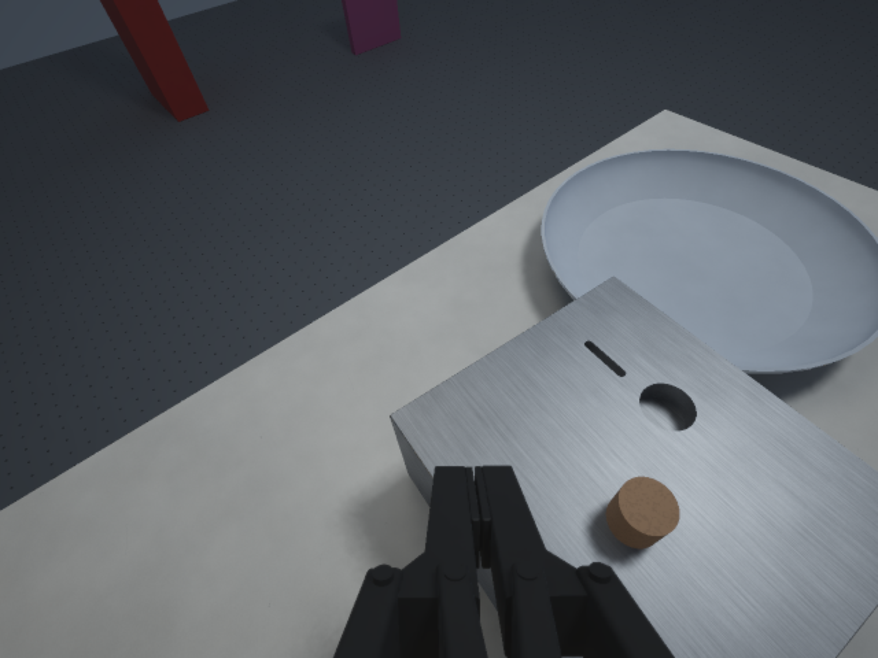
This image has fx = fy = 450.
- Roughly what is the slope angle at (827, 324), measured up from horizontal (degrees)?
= 34
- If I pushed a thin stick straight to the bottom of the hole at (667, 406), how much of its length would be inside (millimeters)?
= 13
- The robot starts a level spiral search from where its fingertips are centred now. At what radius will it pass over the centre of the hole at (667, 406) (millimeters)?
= 101
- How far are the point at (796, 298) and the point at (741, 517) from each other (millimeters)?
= 235
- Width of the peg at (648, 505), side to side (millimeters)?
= 20
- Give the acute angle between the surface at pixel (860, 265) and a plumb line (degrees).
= 43
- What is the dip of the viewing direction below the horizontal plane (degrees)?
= 52
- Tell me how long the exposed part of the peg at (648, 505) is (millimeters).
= 19
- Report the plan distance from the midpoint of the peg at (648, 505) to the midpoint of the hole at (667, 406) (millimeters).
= 55
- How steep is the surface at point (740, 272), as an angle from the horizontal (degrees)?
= 0
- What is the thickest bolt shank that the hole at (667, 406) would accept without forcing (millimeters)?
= 24
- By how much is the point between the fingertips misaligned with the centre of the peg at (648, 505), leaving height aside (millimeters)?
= 62
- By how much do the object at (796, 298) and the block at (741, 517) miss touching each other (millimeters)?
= 7
